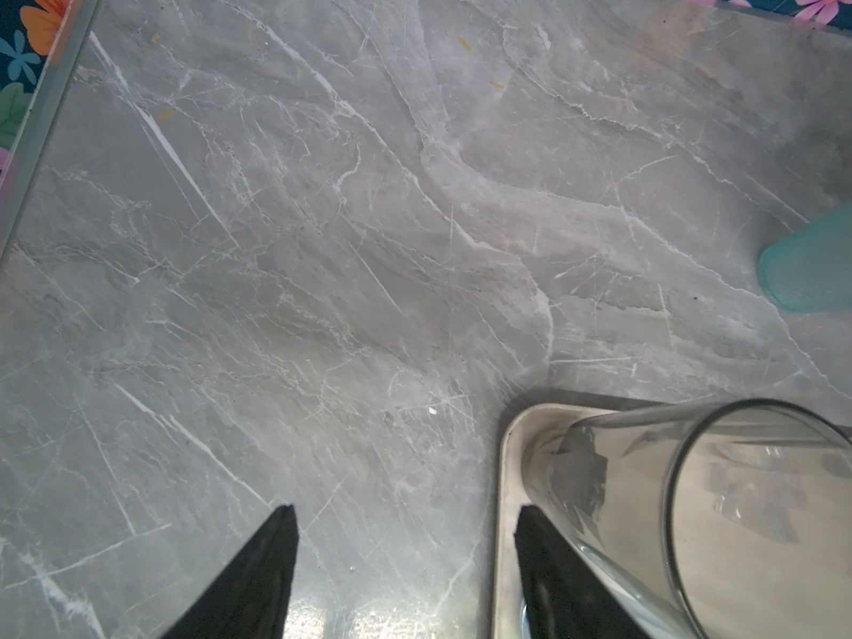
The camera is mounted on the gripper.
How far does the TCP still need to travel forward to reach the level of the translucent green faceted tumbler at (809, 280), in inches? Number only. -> 7.3
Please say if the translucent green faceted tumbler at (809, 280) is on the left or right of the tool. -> right
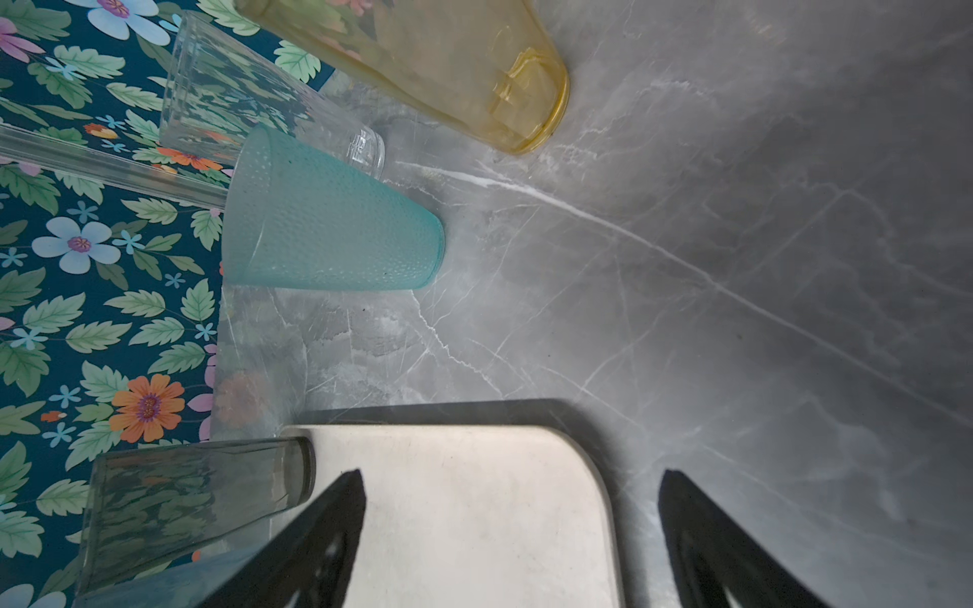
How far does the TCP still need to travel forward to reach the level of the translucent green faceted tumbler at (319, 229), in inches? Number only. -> 4.3
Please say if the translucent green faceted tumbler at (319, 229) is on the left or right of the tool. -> left
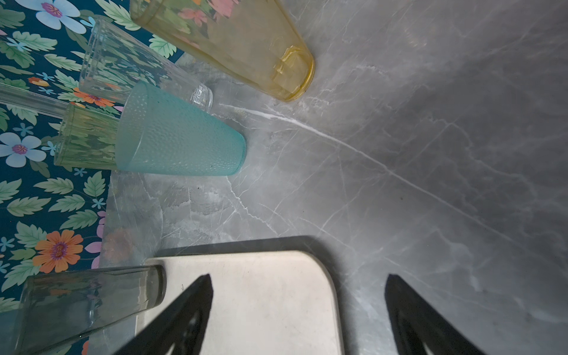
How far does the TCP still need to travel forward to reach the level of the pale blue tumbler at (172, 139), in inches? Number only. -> 4.4
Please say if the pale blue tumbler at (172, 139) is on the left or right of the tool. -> left
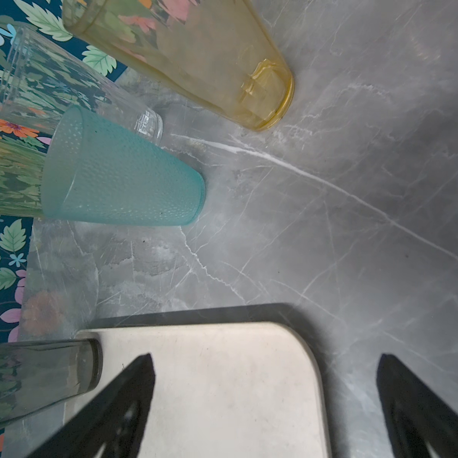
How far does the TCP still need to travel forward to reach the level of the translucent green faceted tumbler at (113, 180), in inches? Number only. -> 4.5
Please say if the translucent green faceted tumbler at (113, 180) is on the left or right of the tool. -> left
